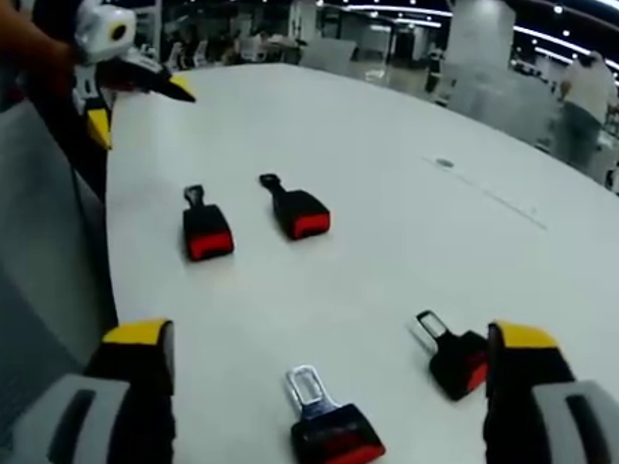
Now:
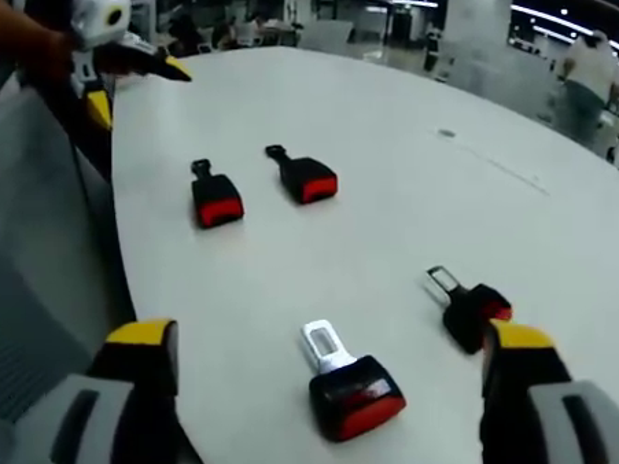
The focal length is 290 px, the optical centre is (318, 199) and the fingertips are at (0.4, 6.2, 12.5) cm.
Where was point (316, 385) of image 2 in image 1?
[298, 429]
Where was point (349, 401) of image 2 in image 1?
[329, 445]
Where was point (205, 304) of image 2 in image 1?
[193, 340]
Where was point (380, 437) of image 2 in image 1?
out of view
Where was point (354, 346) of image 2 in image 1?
[337, 394]
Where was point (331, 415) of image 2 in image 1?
[311, 457]
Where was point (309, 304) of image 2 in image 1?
[296, 344]
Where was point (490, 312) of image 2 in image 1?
[478, 361]
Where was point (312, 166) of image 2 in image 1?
[305, 200]
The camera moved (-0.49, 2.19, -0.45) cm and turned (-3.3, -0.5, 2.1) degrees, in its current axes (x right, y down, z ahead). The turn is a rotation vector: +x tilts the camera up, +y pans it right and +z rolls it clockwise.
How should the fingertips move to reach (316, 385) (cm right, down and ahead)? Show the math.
Same point in image 1: (298, 429)
Lens distortion: too large to triangulate
Depth by eye ≈ 14.9 cm
Right of the camera ≈ -0.1 cm
Down from the camera ≈ 11.2 cm
From the fingertips = (right, down, depth) − fingertips = (-0.1, 11.2, 14.9) − (0.4, 6.2, 12.5) = (-0.5, 5.0, 2.4) cm
Between the fingers? no
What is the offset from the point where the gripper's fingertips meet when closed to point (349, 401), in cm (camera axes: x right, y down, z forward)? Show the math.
Same point in image 1: (329, 445)
Lens distortion: too large to triangulate
Depth by eye ≈ 13.6 cm
Right of the camera ≈ 1.7 cm
Down from the camera ≈ 11.6 cm
From the fingertips = (right, down, depth) − fingertips = (1.7, 11.6, 13.6) − (0.4, 6.2, 12.5) = (1.3, 5.4, 1.1) cm
Between the fingers? no
